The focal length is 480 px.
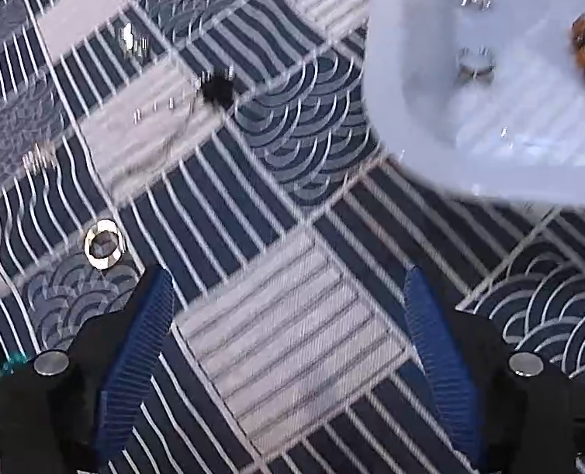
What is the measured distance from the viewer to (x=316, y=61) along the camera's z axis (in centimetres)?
24.1

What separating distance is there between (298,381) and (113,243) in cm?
11.4

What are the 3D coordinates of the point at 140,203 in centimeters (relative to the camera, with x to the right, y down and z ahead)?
(-7.7, -1.6, 23.5)

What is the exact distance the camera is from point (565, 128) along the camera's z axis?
0.197m

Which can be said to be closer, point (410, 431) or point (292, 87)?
point (410, 431)

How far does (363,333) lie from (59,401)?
13.5cm

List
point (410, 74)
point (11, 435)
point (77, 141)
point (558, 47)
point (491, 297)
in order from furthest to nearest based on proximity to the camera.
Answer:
point (77, 141), point (558, 47), point (491, 297), point (410, 74), point (11, 435)

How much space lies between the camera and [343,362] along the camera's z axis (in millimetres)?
188

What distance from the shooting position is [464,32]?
8.91 inches

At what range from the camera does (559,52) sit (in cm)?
20.9

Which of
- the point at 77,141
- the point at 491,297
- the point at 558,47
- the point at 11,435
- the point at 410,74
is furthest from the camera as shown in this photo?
the point at 77,141

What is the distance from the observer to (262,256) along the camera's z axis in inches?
8.32

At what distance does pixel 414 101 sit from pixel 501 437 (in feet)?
0.370

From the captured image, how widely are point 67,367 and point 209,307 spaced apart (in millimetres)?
130

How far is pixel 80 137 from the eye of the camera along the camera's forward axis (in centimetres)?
26.1

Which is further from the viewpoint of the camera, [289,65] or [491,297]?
[289,65]

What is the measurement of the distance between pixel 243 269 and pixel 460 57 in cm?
15.0

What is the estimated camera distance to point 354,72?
0.234 m

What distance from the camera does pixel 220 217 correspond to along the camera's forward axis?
0.730ft

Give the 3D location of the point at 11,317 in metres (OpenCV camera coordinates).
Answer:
(-0.152, 0.051, 0.229)

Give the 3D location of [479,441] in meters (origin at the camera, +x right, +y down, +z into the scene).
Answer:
(0.031, 0.035, 0.070)

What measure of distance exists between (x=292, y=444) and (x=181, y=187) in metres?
0.133

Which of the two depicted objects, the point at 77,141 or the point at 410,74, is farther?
the point at 77,141
